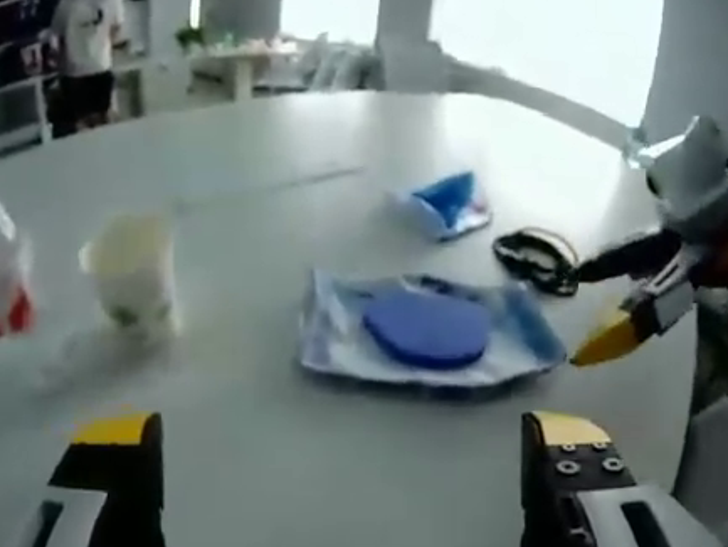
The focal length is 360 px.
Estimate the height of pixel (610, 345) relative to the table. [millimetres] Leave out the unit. 77
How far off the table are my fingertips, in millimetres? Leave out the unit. 90
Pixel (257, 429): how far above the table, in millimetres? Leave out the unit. 0
